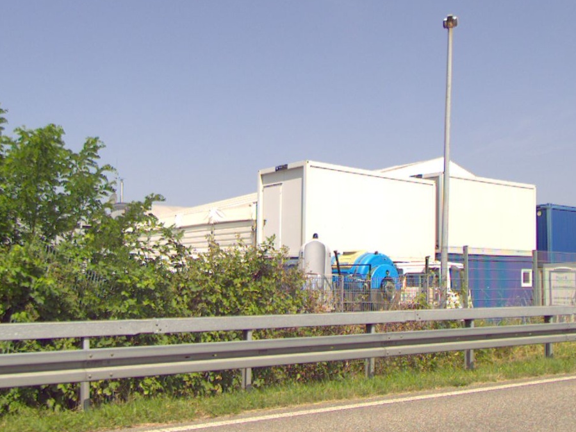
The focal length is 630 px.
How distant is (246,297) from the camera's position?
9.22 metres

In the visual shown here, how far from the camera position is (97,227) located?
887cm

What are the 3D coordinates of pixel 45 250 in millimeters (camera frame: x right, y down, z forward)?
(-3213, 435, 8042)

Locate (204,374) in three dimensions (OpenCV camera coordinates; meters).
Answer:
(-1.21, 2.21, 8.94)

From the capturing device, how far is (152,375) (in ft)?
25.5

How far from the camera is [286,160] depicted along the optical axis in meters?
20.0

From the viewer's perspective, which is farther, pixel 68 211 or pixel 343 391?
pixel 68 211

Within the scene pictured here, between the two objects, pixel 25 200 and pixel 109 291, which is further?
pixel 25 200

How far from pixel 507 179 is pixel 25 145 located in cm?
2102

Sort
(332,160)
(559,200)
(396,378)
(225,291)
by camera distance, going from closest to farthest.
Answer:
(396,378) → (225,291) → (332,160) → (559,200)

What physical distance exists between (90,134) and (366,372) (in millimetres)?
5668

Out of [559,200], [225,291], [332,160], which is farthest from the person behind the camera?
[559,200]

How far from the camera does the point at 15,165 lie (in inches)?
325

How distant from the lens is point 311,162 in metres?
19.6

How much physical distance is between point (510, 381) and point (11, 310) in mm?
6247

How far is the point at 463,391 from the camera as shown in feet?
24.3

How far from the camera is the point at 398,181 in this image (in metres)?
22.1

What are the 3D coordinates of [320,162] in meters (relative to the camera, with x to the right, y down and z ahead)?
(0.91, -1.55, 19.80)

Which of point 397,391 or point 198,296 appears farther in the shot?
point 198,296

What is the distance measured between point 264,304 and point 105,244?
2652mm

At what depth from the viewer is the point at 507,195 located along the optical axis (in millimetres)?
26346

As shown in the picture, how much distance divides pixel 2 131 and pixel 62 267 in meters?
3.60

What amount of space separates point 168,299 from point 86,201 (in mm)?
1852
